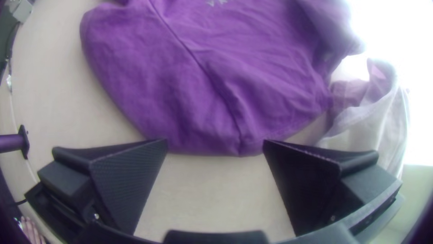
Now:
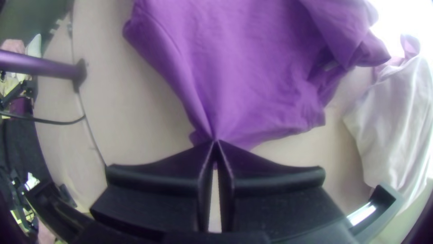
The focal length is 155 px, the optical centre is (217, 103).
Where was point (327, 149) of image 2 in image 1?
[272, 204]
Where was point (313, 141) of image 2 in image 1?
[253, 202]
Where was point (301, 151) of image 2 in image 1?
[241, 213]
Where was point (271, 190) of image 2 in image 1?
on the gripper
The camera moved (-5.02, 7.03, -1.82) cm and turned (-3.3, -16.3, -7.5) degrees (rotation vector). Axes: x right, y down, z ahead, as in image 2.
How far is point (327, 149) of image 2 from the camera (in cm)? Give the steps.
Match in image 1: (272, 204)
Lens distortion: too large to triangulate
Estimated depth ≈ 16.2 cm
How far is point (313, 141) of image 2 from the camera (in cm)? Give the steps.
Match in image 1: (253, 202)
Lens distortion: too large to triangulate
Estimated depth ≈ 16.4 cm
